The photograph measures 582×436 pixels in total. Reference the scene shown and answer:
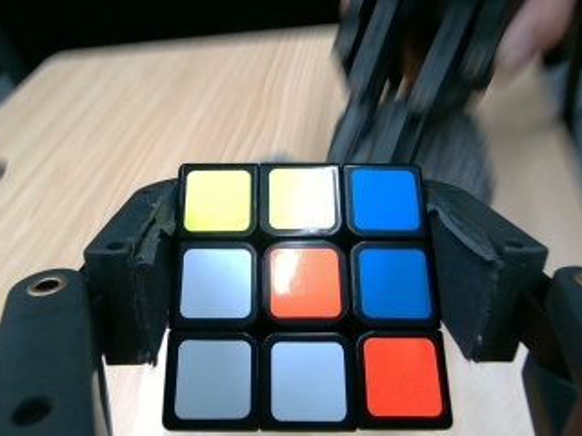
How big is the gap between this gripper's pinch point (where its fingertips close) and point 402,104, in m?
0.084

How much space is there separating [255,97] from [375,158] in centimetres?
26.5

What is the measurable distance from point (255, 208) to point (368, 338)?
0.124ft

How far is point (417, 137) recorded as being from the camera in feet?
0.538

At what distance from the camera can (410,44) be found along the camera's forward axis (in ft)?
0.605

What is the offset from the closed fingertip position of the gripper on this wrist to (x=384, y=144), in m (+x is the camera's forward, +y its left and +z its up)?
(0.048, -0.033, 0.036)

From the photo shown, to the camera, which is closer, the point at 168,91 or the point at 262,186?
the point at 262,186

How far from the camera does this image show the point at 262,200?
0.093 metres

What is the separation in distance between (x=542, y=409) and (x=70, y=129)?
466 mm

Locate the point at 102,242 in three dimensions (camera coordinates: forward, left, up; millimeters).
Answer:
(71, 35, -5)

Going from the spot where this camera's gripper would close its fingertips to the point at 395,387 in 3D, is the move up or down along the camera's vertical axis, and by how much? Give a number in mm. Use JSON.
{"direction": "down", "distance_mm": 28}

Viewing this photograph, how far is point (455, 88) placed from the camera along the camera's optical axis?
160 millimetres

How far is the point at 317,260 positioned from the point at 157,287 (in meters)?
0.035

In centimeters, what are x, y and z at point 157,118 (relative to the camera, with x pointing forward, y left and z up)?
(39.9, 13.9, 10.3)

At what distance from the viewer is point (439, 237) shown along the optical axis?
0.088m

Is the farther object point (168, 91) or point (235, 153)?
point (168, 91)

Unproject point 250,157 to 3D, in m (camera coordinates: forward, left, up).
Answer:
(0.336, 0.035, 0.052)

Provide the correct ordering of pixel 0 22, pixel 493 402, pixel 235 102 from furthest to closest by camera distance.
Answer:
1. pixel 0 22
2. pixel 235 102
3. pixel 493 402

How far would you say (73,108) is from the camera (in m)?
0.446

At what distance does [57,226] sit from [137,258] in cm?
29.5

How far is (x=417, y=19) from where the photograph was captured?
0.597ft

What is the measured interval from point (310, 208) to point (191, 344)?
0.040 meters

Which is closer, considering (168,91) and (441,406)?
(441,406)

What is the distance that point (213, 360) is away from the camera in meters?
0.081

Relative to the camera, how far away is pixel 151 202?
0.087 meters

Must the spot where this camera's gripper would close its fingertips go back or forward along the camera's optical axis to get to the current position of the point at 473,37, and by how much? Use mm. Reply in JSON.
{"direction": "forward", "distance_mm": 43}

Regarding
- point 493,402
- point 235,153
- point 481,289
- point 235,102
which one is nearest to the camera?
point 481,289
